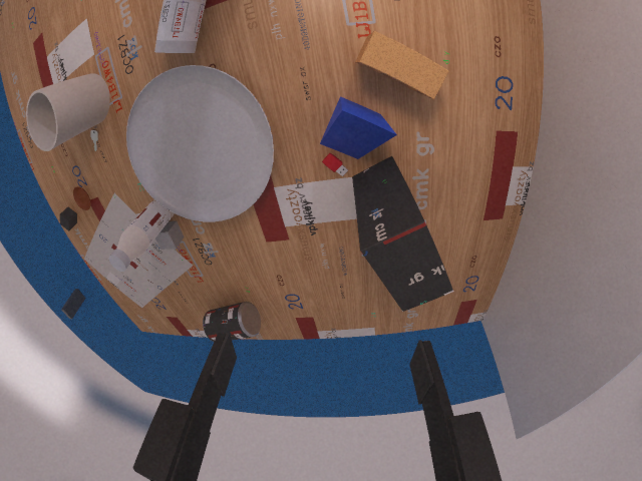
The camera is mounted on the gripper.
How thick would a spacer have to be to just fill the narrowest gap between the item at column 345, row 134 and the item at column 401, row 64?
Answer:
4.7cm
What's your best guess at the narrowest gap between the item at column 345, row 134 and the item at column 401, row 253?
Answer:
1.8cm
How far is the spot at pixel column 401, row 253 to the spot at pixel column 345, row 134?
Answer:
13.6cm
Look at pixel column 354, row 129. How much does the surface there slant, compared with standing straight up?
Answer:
34°
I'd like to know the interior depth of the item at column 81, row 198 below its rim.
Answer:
0.6cm
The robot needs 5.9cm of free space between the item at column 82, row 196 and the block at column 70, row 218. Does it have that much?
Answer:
No
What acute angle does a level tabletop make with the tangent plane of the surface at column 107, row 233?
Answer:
0°
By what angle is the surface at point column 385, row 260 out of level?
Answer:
0°
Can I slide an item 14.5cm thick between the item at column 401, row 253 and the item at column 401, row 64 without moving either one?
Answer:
No
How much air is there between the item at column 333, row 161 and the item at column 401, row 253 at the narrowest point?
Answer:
1.2cm
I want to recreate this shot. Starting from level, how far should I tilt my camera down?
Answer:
52°
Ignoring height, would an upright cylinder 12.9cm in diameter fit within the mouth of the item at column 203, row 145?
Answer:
Yes
